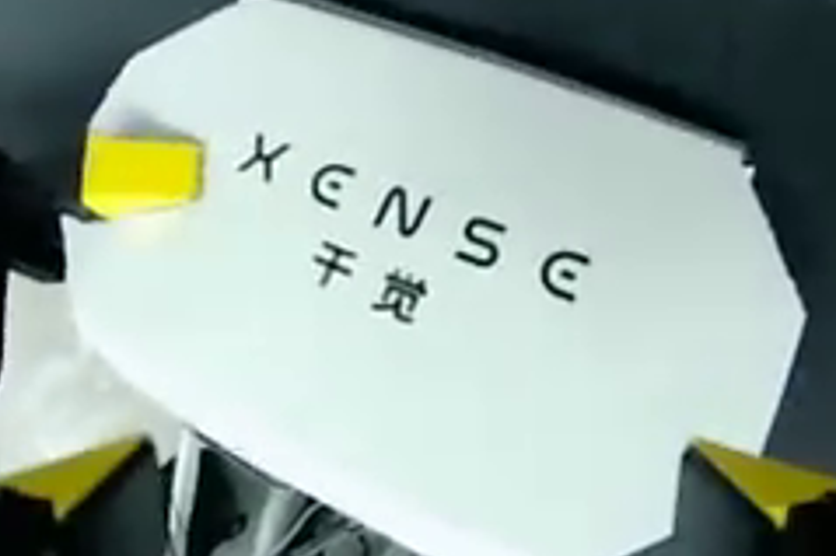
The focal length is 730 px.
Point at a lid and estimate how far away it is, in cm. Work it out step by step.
Pixel: (456, 288)
Edge pixels: (341, 511), (511, 64)
Span in pixels = √((511 − 341)² + (511 − 64)²) = 478 px
Real span ≈ 16.1 cm
Distance from the camera = focal length × real span ÷ span in pixels = 730 × 16.1 ÷ 478 = 24.6 cm
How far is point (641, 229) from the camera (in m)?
0.23
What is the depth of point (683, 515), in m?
0.10
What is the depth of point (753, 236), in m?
0.22
